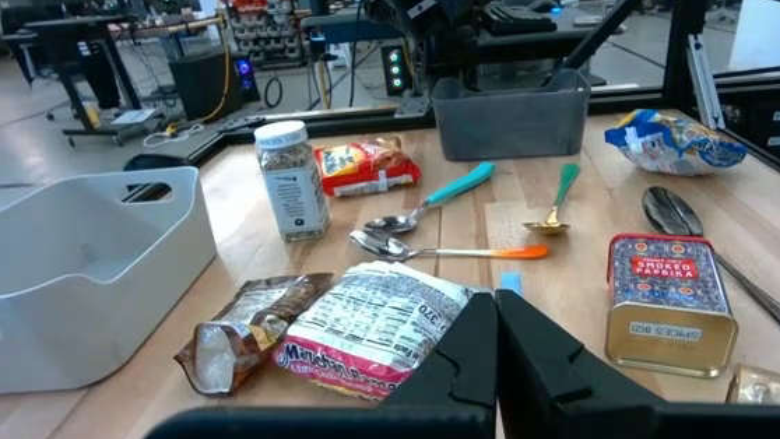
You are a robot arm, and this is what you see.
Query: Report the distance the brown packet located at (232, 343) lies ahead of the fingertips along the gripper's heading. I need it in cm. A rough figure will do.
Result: 14
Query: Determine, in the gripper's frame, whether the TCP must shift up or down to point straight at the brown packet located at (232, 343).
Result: down
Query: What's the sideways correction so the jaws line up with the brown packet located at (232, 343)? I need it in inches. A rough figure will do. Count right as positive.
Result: -6
